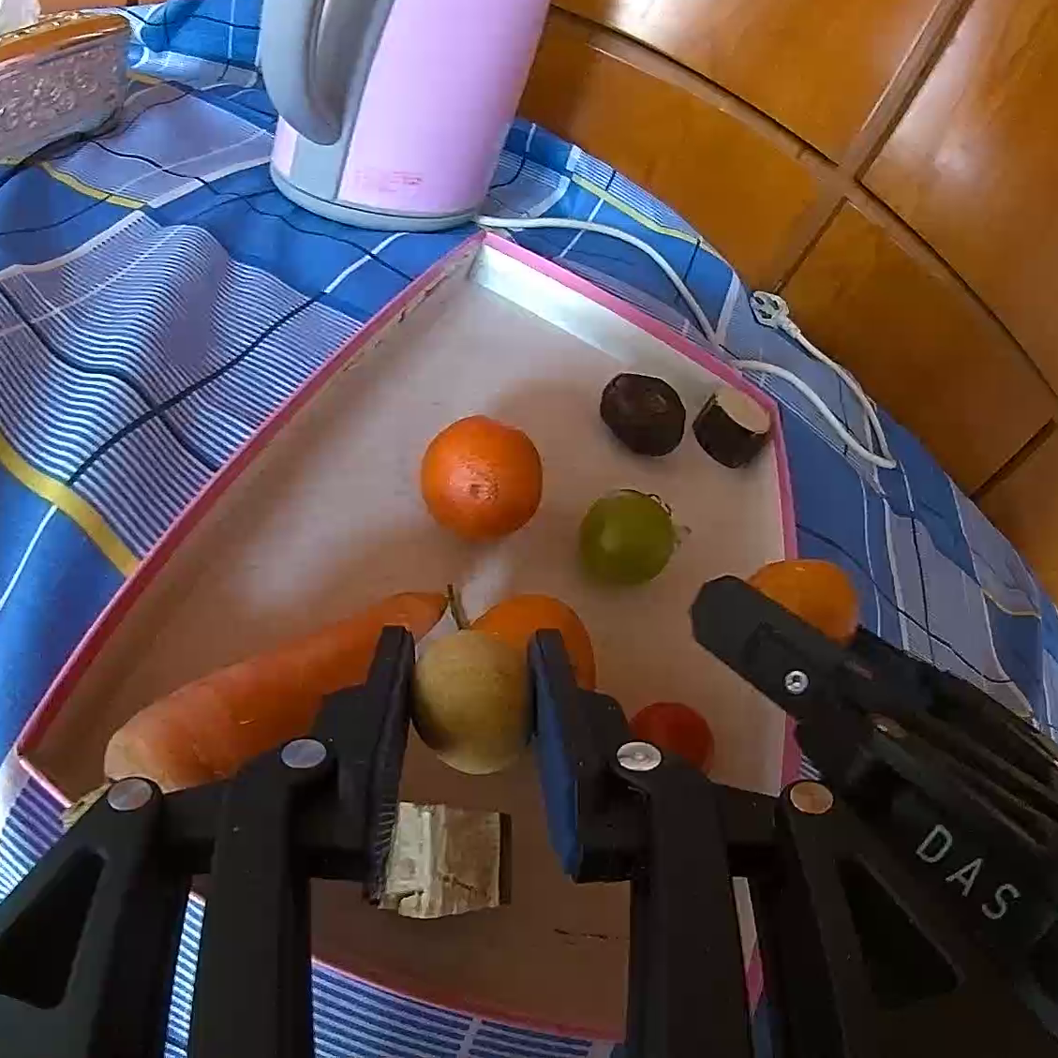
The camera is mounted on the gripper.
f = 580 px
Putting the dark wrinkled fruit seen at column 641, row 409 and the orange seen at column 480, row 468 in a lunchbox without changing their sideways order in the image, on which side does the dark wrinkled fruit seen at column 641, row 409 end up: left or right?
right
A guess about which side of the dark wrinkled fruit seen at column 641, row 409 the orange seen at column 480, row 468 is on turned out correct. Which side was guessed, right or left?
left
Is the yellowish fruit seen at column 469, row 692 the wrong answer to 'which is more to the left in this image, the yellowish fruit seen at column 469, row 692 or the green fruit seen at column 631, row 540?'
no
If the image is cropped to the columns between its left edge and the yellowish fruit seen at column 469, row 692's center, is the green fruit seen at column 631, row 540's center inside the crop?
no
